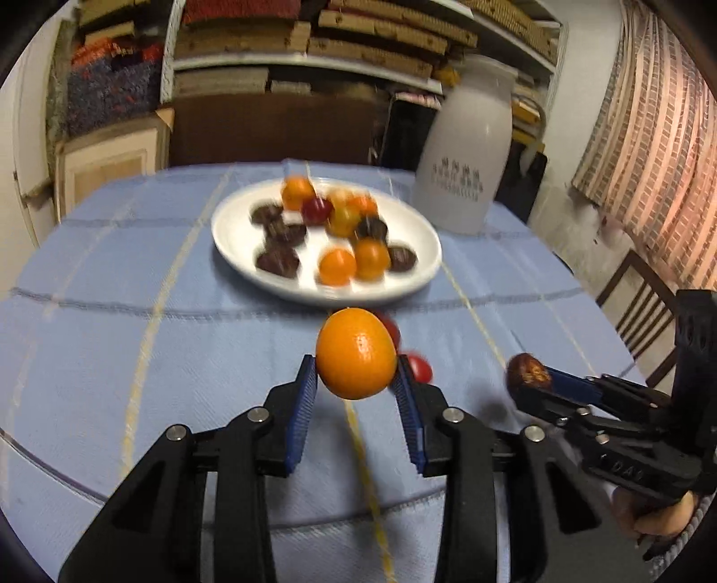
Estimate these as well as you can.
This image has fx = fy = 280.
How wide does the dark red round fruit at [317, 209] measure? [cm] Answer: 3.7 cm or so.
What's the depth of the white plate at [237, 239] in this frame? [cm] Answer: Somewhere near 27.6 cm.
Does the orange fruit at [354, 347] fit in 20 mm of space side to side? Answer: No
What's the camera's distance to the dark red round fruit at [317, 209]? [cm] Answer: 31.3 cm from the camera.
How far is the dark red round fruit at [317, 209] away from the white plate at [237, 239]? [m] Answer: Straight line: 0.099 m.
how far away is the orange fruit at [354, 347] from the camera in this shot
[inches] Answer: I'd say 4.4 in.
